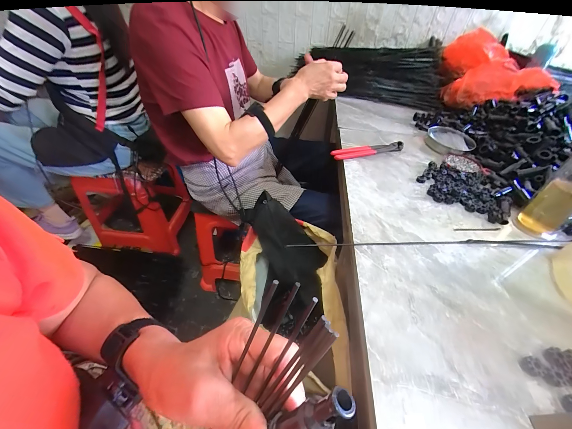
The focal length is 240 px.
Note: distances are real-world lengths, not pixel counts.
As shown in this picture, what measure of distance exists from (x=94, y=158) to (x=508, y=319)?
1.206 metres

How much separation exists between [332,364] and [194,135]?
1.942 feet

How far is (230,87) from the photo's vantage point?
683 mm

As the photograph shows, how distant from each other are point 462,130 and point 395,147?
23.5 centimetres

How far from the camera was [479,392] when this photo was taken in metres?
0.262

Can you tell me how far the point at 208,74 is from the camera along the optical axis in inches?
20.84

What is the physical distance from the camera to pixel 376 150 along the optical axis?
62.7cm

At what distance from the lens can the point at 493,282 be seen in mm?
366

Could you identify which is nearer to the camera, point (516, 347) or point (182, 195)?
point (516, 347)

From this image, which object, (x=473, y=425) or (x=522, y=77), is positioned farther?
(x=522, y=77)

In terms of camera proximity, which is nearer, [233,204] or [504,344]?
[504,344]

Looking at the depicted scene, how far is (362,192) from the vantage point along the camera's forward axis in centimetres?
51.2

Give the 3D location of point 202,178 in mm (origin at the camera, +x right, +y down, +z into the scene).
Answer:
(-252, -109, 738)

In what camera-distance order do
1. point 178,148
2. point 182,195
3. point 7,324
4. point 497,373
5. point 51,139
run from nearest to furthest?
1. point 7,324
2. point 497,373
3. point 178,148
4. point 51,139
5. point 182,195

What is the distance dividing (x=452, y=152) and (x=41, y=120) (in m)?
1.551

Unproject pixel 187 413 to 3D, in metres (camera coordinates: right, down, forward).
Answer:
(-0.063, 0.128, 0.158)

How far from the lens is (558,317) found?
33.4 cm

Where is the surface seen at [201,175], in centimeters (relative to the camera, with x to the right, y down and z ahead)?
(-25.3, -11.7, 73.4)

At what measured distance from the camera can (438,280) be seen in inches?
14.24

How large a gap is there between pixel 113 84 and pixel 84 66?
127 mm

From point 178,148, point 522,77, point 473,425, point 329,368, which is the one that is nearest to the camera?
point 473,425

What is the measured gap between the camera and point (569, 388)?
26.5cm

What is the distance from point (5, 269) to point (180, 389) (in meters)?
0.156
